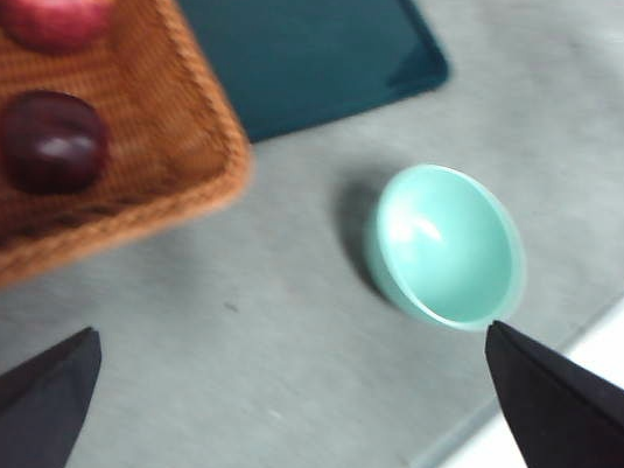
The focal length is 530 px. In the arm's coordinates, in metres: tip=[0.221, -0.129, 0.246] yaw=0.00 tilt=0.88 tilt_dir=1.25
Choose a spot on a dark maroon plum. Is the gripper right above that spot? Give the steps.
Dark maroon plum: pixel (51, 135)
Spot straight below the gripper: (159, 425)
Error right in the picture ~ -0.081 m
Error up in the picture ~ 0.133 m
Picture right, in the arm's axes = (cos(yaw), sin(yaw)) = (cos(0.00), sin(0.00)) = (1.000, 0.000)
Picture up, in the arm's axes = (-sin(yaw), cos(yaw)) = (0.000, 1.000)
Move = error right * picture right + error up * picture up = -0.081 * (1.000, 0.000) + 0.133 * (0.000, 1.000) = (-0.081, 0.133) m
Target = tip + move = (0.221, -0.129) + (-0.081, 0.133) = (0.140, 0.004) m
Length of the move = sqrt((-0.081)**2 + 0.133**2) = 0.156 m
Lined up (within 0.02 m)? 0.156 >= 0.02, so no
